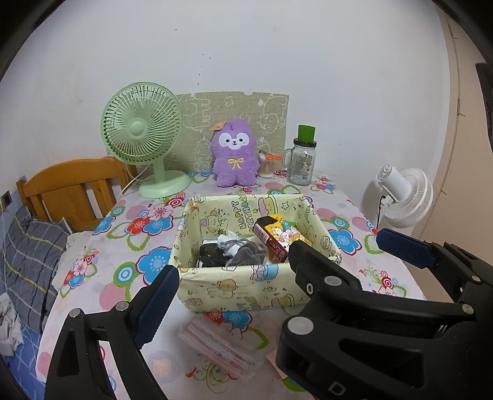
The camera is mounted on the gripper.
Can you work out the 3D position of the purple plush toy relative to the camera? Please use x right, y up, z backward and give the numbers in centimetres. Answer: (-3.2, 14.5, -52.8)
